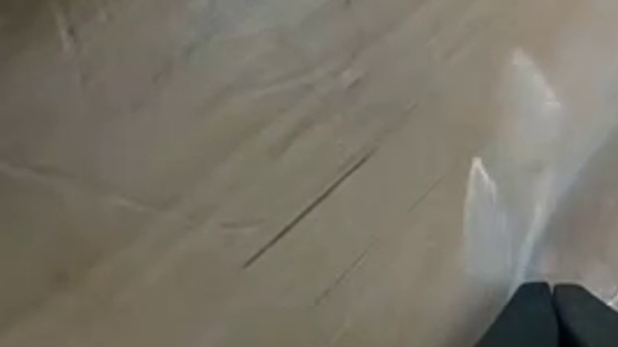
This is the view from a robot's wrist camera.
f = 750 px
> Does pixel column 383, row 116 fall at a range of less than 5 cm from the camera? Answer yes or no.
no
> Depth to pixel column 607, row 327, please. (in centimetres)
About 8.2 cm from the camera.
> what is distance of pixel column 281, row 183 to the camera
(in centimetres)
12.6 cm.
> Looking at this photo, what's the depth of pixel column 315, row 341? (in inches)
Roughly 4.7 in from the viewpoint.
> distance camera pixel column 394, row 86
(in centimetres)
Somewhere near 13.2 cm.
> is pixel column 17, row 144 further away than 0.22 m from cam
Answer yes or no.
no
